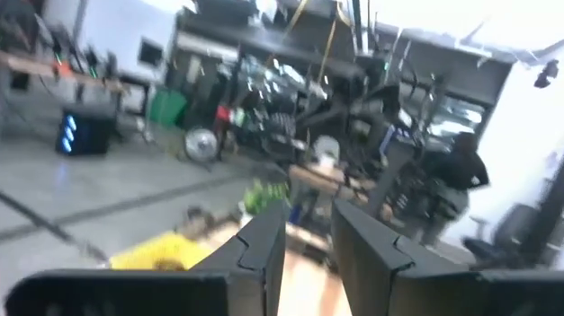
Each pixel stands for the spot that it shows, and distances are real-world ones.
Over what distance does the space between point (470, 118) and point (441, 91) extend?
0.554 metres

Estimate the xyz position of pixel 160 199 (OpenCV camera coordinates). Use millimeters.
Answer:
(-1279, 441, 3058)

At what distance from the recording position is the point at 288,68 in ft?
15.841

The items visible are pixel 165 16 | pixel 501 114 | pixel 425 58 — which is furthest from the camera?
pixel 165 16

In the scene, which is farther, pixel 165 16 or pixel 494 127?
pixel 165 16

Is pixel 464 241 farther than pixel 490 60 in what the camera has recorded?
No

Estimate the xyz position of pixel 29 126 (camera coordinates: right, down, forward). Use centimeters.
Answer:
(-318.5, -40.2, 365.1)

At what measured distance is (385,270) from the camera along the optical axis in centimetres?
6.3

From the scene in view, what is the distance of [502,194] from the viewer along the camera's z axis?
358.1cm

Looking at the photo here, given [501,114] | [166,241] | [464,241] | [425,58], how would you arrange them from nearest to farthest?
[166,241] < [464,241] < [501,114] < [425,58]

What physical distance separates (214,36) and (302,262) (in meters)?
4.892

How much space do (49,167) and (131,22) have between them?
278.1 centimetres

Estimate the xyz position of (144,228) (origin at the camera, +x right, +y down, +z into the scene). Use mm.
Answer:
(-1145, 588, 2407)

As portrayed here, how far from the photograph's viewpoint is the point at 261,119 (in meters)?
5.046

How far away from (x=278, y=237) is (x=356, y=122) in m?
0.452

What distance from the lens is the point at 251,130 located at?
5.106 m

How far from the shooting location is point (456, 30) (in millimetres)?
3800

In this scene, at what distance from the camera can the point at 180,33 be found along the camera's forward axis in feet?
16.310

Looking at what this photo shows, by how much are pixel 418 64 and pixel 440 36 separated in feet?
1.430

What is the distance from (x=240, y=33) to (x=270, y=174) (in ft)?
8.093

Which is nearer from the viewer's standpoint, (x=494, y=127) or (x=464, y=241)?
(x=464, y=241)

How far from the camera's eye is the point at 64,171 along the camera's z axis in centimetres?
293.7

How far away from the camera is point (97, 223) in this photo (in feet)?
7.356
